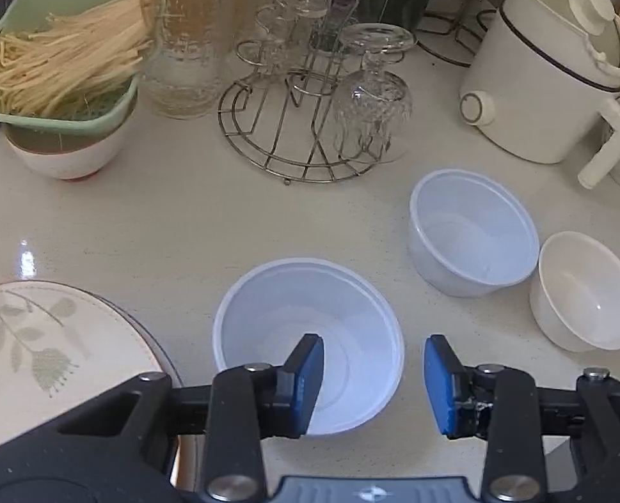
foreground pick, the surface at (136, 163) vs the surface at (68, 257):
the surface at (68, 257)
the surface at (236, 270) range from camera:
0.36 m
straight-line distance the surface at (136, 163) to the surface at (141, 275):
0.11 m
viewer distance to the surface at (505, 123):
0.49 m
straight-line distance the surface at (236, 270) to the surface at (68, 257):
0.13 m
more distant of the surface at (199, 92) / the surface at (228, 301):
the surface at (199, 92)
